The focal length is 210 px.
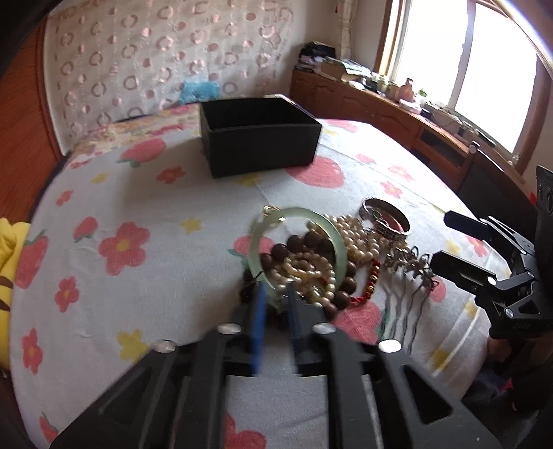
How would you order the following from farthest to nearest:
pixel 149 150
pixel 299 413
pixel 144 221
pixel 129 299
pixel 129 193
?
pixel 149 150
pixel 129 193
pixel 144 221
pixel 129 299
pixel 299 413

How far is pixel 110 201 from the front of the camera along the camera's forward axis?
184 mm

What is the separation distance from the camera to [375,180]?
0.261 metres

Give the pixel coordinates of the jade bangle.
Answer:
(296, 249)

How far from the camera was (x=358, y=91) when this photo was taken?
1.238 meters

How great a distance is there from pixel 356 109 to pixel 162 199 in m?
1.630

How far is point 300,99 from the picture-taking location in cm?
186.0

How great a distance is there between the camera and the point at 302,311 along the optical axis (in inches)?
3.58

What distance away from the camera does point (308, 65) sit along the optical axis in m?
1.618

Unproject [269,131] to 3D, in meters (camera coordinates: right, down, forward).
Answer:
(-0.007, -0.105, 0.199)

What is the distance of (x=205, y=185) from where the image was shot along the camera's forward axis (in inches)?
8.36

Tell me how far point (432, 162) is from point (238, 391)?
142.6 cm

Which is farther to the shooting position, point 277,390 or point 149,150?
point 149,150

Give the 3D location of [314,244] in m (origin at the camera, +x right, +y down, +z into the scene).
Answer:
(0.029, 0.007, 0.157)

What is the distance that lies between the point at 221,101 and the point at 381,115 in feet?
4.497

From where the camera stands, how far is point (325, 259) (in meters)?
0.151

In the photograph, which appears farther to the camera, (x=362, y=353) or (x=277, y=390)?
(x=277, y=390)

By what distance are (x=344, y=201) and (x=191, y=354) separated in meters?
0.204
